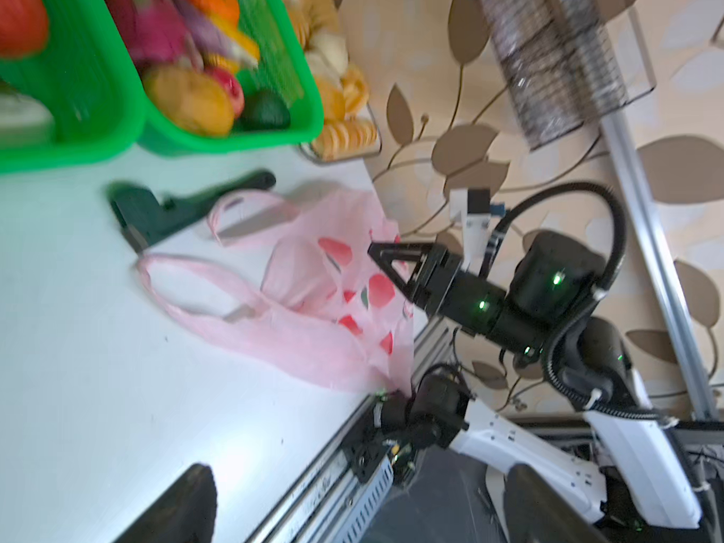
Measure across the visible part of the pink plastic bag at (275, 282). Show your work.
Actual span ≈ 23.0 cm
Edge pixels: (274, 364), (277, 195)
Apparent span = √((277 − 274)² + (364 − 195)²) = 169 px
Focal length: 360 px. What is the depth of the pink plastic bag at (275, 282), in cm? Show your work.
Depth = focal length × actual span ÷ apparent span = 360 × 23.0 ÷ 169 = 49.0 cm
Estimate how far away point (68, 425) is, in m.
0.302
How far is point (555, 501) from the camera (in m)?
0.076
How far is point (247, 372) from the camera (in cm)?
43.6
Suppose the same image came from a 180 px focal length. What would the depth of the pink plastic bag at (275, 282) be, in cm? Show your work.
Depth = focal length × actual span ÷ apparent span = 180 × 23.0 ÷ 169 = 24.5 cm
